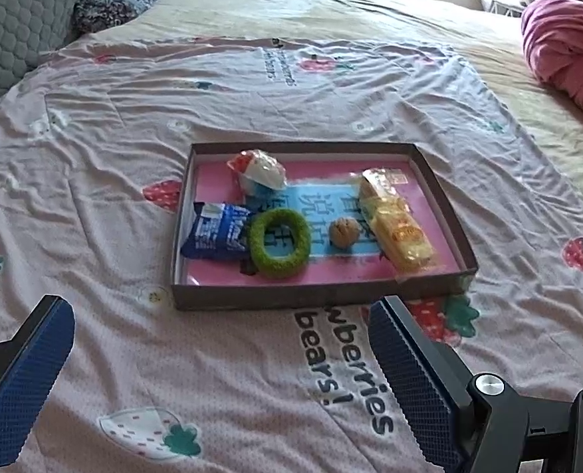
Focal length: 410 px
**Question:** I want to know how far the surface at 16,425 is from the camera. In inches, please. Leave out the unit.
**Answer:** 3

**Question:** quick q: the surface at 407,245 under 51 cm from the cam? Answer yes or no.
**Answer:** Yes

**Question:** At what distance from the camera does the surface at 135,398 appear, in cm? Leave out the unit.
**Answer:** 30

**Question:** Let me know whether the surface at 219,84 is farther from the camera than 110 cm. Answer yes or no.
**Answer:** No

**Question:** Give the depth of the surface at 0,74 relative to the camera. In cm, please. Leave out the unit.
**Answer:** 70

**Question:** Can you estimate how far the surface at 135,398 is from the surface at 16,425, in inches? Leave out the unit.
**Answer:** 10

